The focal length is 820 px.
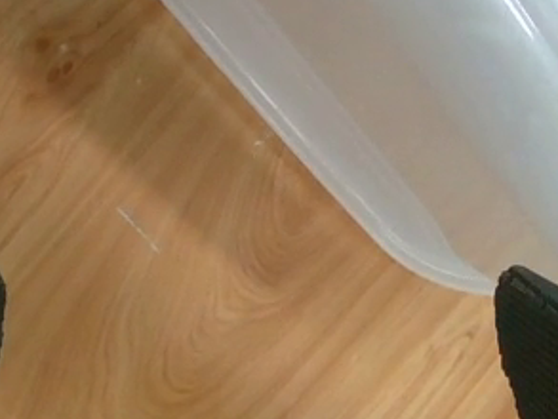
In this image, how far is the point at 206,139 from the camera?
0.978ft

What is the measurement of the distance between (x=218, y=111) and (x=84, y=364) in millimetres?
103

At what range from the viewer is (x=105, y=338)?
29.7cm

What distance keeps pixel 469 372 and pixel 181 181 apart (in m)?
0.143

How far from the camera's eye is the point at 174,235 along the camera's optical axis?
0.299 metres

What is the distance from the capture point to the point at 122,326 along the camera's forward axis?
0.298 meters

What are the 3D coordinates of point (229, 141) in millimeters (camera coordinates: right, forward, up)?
(-18, 300, 25)

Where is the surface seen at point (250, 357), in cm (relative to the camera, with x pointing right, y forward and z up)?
(-1.1, 31.3, -5.5)

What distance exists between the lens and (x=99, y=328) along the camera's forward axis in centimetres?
29.6

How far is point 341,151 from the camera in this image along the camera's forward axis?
306mm

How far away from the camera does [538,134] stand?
0.164 meters

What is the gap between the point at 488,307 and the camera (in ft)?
1.113

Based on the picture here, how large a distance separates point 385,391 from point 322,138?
106mm

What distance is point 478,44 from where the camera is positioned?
0.511 ft

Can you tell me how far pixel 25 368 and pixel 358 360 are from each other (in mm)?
126

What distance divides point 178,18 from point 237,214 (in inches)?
2.92

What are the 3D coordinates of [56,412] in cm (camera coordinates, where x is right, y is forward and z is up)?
(-8.0, 29.6, -7.3)
